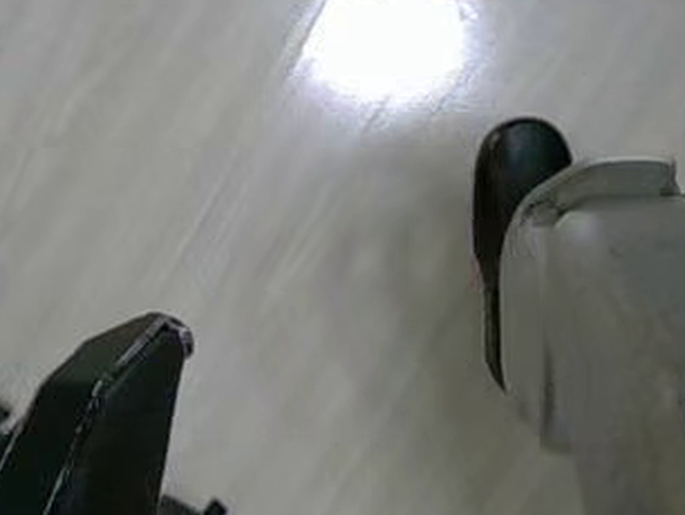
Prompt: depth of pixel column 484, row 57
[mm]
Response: Approximately 625 millimetres.

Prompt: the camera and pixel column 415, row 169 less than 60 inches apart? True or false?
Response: true

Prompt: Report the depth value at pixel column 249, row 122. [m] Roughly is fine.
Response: Maybe 0.65 metres.

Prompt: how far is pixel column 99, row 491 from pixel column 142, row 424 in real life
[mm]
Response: Around 13 millimetres, point to point.

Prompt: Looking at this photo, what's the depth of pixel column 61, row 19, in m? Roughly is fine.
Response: Approximately 0.65 metres.

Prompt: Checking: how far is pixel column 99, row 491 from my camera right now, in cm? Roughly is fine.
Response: Pixel column 99, row 491 sits about 8 centimetres away.

